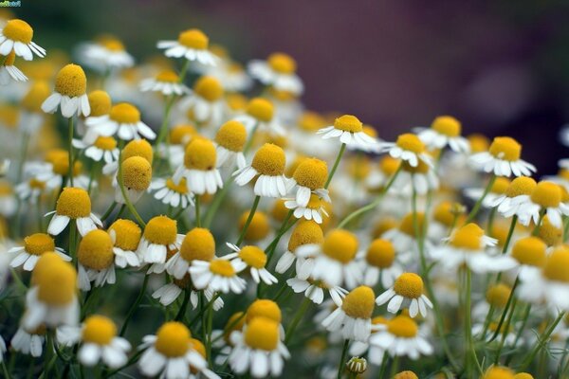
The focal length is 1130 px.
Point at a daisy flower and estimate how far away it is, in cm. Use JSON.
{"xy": [96, 342], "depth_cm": 24.2}
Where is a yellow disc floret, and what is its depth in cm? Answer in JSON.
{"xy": [359, 302], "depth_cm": 27.8}
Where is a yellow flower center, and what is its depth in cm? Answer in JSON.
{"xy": [57, 283], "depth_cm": 23.6}
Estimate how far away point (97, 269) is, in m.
0.272
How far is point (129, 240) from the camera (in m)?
0.279
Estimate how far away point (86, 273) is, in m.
0.273
